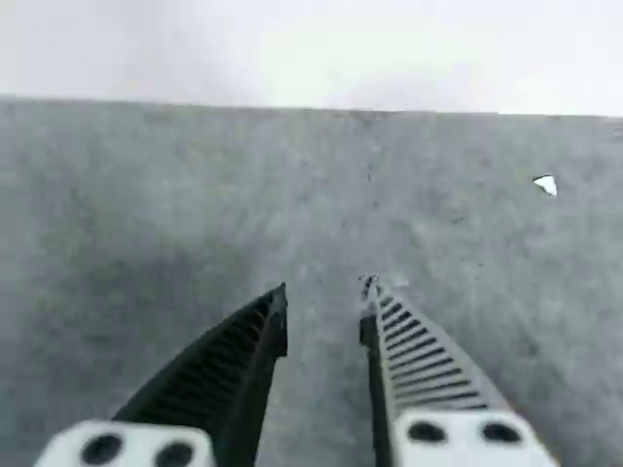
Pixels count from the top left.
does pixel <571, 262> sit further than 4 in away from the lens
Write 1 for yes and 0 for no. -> 1
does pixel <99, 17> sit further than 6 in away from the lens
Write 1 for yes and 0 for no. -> 1
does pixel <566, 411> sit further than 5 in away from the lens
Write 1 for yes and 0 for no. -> 1
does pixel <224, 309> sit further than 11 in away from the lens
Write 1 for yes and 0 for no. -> 0
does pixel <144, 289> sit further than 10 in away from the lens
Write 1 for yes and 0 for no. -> 0
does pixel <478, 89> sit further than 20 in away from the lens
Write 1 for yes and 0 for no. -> 0
